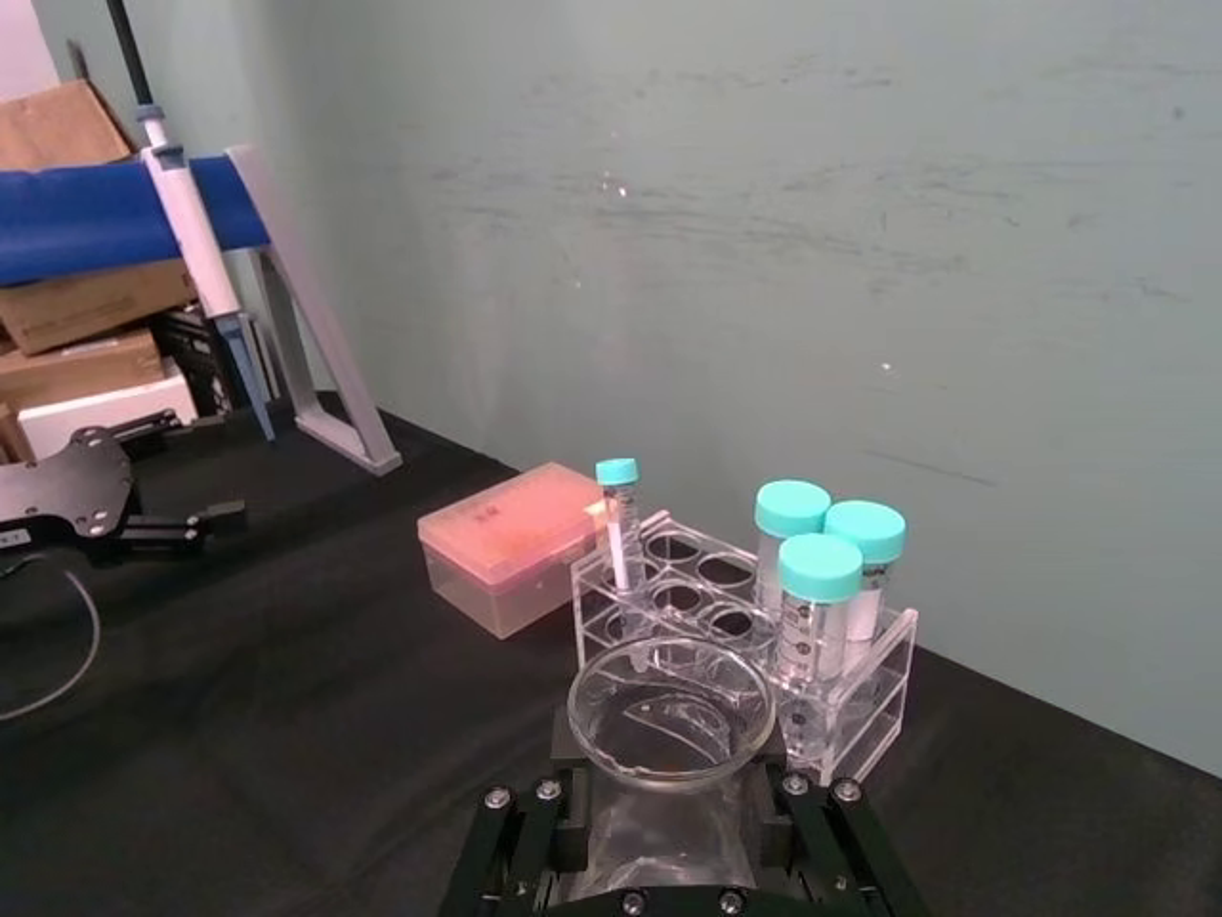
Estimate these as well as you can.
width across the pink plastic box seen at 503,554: 11.5 centimeters
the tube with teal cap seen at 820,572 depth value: 29.8 centimeters
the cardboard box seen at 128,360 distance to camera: 163.3 centimeters
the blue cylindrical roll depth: 50.1 centimeters
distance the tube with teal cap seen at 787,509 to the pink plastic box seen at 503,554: 17.9 centimeters
